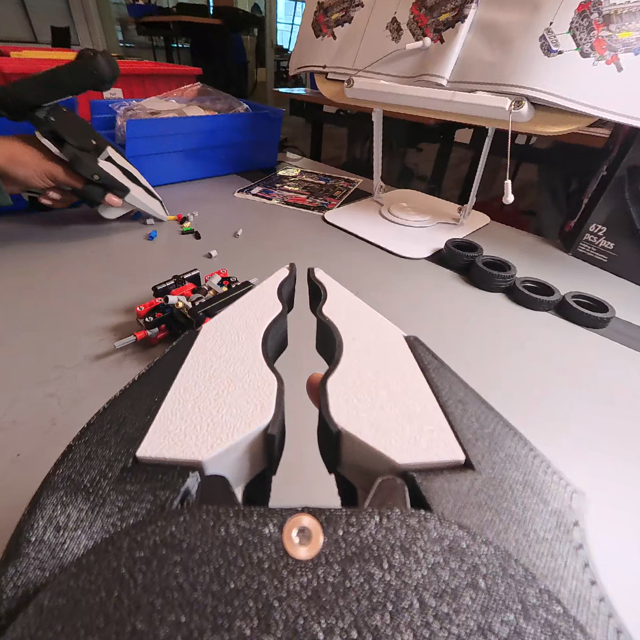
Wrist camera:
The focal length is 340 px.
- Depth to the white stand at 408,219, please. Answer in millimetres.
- 476 millimetres
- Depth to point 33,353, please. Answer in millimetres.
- 249 millimetres
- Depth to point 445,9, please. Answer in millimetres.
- 340 millimetres
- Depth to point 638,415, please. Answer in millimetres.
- 254 millimetres
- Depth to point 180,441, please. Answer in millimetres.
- 67 millimetres
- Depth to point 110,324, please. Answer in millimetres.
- 278 millimetres
